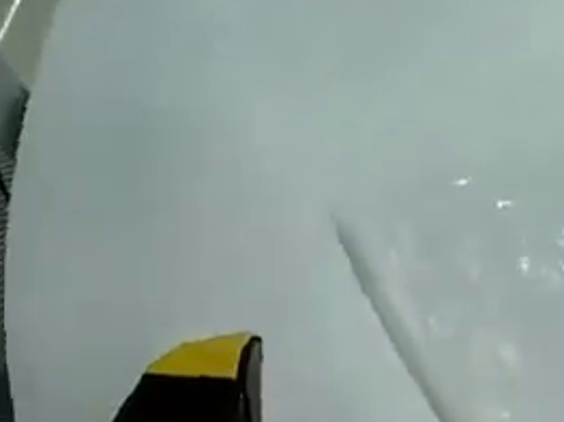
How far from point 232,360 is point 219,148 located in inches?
7.62

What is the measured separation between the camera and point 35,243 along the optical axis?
21.7cm

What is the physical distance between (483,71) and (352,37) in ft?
0.423

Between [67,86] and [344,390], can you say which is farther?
[67,86]

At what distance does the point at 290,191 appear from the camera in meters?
0.261

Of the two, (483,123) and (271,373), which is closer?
(271,373)

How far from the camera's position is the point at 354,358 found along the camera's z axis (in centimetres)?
20.1

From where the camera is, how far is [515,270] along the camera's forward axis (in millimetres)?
237

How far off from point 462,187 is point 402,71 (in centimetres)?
13.1

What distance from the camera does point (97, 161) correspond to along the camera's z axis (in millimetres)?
257

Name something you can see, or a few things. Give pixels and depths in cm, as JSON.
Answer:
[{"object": "table", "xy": [269, 5], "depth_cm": 39.9}, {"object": "bag", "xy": [515, 260], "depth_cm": 24.3}]

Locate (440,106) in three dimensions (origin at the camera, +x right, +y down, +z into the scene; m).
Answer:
(0.123, -0.082, 0.332)

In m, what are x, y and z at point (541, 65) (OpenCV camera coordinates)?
(0.274, -0.154, 0.408)

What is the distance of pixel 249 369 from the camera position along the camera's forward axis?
9.7 centimetres

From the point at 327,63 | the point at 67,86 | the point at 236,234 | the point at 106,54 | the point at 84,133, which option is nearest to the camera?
the point at 236,234

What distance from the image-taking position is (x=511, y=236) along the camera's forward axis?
0.834ft

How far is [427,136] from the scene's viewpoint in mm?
307

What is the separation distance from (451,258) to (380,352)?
0.074m
